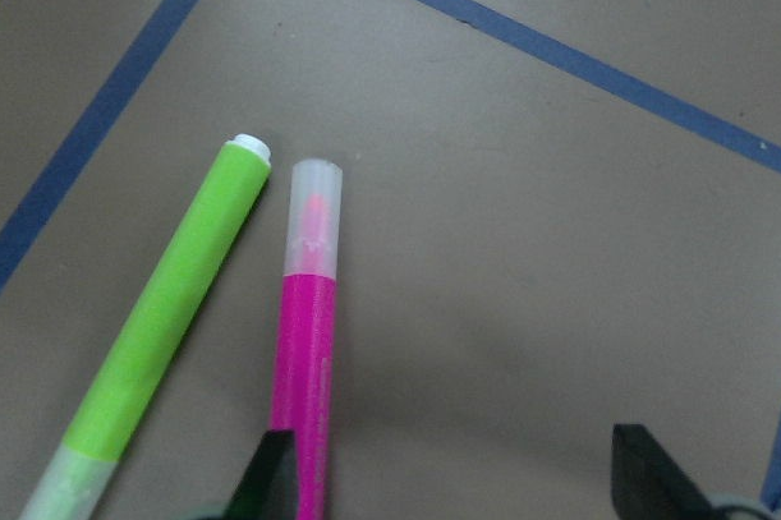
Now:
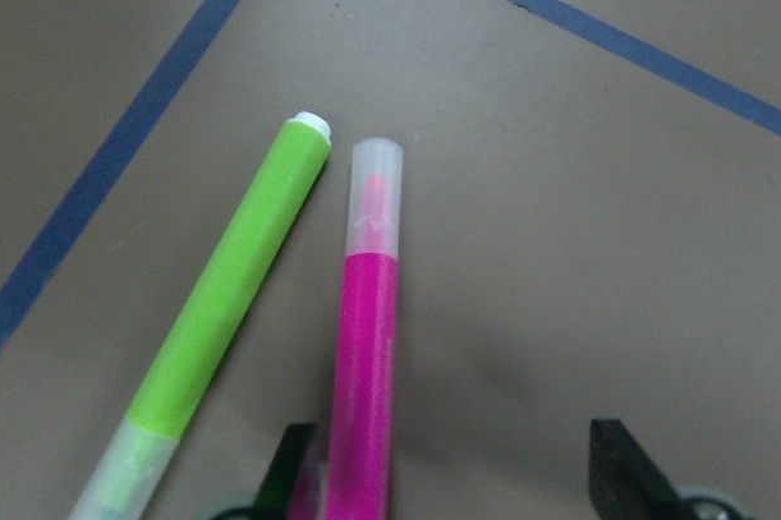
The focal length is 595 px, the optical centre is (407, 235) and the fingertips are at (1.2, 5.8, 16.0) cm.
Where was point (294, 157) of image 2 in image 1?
[232, 180]
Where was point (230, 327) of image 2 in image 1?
[167, 351]
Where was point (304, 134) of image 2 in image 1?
[242, 157]
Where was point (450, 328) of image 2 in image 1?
[390, 343]
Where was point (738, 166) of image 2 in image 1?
[682, 177]
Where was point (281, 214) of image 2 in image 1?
[220, 235]
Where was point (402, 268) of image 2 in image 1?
[341, 285]
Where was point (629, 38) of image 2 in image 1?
[573, 52]
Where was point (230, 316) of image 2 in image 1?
[166, 341]
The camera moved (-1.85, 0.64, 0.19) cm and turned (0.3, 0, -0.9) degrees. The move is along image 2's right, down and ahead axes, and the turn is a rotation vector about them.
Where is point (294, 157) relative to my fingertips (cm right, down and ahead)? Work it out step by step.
Match in image 1: (232, 180)
Lens distortion: small
With the camera's turn undone = (232, 180) rotated by (-0.3, 0, 0.9) degrees = (233, 180)
Disparity in x = 233 − 294 = -61 px
Pixels from centre = 233 − 407 = -174 px
Depth = (focal length × move right − pixels from centre × move ahead) ÷ disparity = (595 × (-1.85) − (-174) × 0.19) ÷ (-61) = (-1100.75 − (-33.06)) ÷ (-61) = -1067.69 ÷ (-61) = 17.5 cm
Right of the camera = (x − centre x) × depth ÷ focal length = (294 − 407) × 17.5 ÷ 595 = -3.3 cm
Down from the camera = (y − centre y) × depth ÷ focal length = (157 − 235) × 17.5 ÷ 595 = -2.3 cm
From the fingertips = (right, down, depth) − fingertips = (-3.3, -2.3, 17.5) − (1.2, 5.8, 16.0) = (-4.5, -8.1, 1.5) cm
Would closing now pinch that exact spot? no
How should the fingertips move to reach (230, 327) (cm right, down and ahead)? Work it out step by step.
Match in image 1: (167, 351)
Lens distortion: small
With the camera's turn undone = (167, 351) rotated by (-0.3, 0, 0.9) degrees = (165, 350)
Disparity in x = 165 − 230 = -65 px
Pixels from centre = 165 − 407 = -242 px
Depth = (focal length × move right − pixels from centre × move ahead) ÷ disparity = (595 × (-1.85) − (-242) × 0.19) ÷ (-65) = (-1100.75 − (-45.98)) ÷ (-65) = -1054.77 ÷ (-65) = 16.2 cm
Right of the camera = (x − centre x) × depth ÷ focal length = (230 − 407) × 16.2 ÷ 595 = -4.8 cm
Down from the camera = (y − centre y) × depth ÷ focal length = (327 − 235) × 16.2 ÷ 595 = 2.5 cm
From the fingertips = (right, down, depth) − fingertips = (-4.8, 2.5, 16.2) − (1.2, 5.8, 16.0) = (-6.0, -3.3, 0.2) cm
Would closing now pinch that exact spot? no
